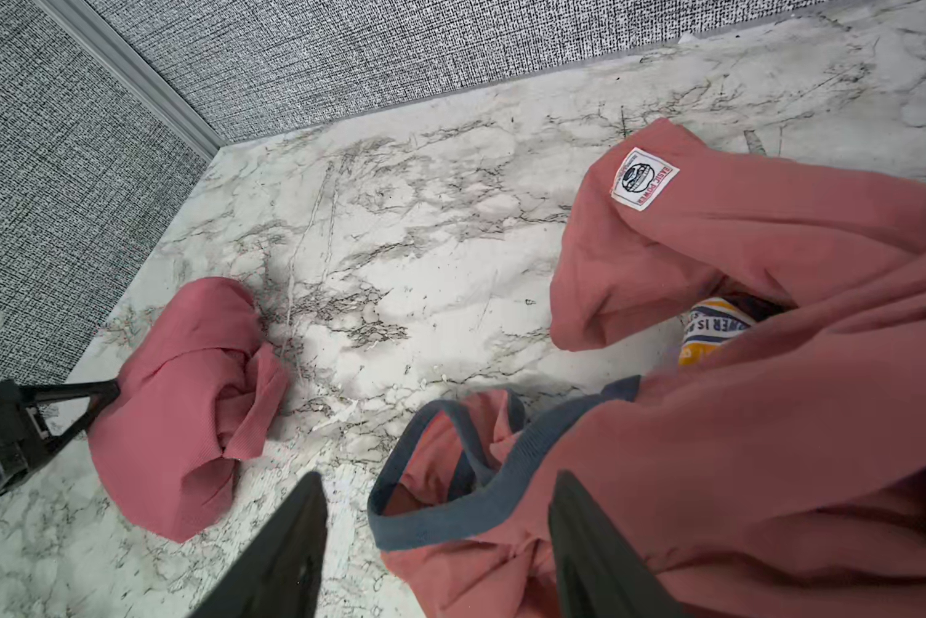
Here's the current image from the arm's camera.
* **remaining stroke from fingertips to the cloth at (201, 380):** 204 mm
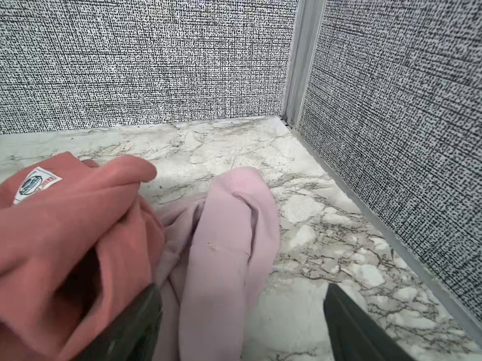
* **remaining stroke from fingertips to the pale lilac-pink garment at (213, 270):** 47 mm
